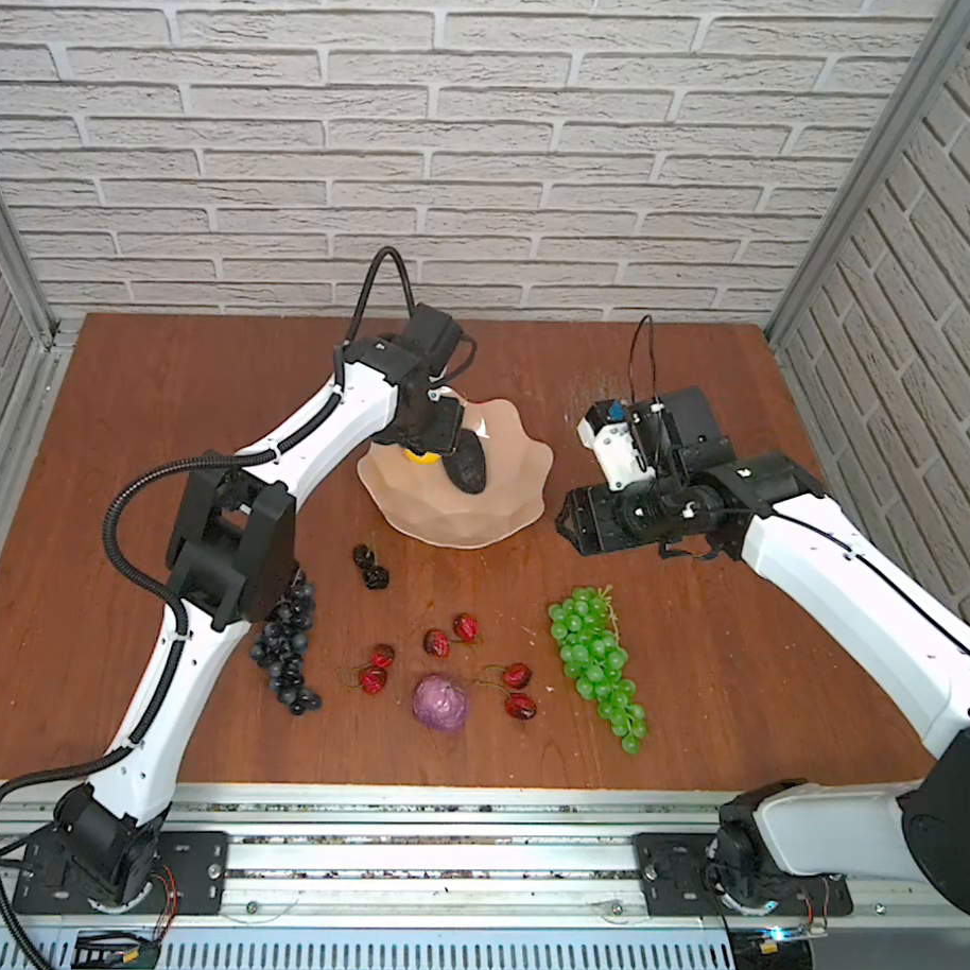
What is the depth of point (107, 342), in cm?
122.7
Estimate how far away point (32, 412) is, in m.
1.157
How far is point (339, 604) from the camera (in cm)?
94.1
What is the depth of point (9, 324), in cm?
117.4
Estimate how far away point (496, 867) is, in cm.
77.2
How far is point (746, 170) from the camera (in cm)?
106.9
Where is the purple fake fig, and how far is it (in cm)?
(440, 704), 81.9 cm
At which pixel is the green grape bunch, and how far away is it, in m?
(586, 624), 0.884 m
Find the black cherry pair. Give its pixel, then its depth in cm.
(374, 577), 94.1 cm
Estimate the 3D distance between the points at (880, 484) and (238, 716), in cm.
88.8
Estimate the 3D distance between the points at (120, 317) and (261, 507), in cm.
77.2
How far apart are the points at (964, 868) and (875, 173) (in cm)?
88.5
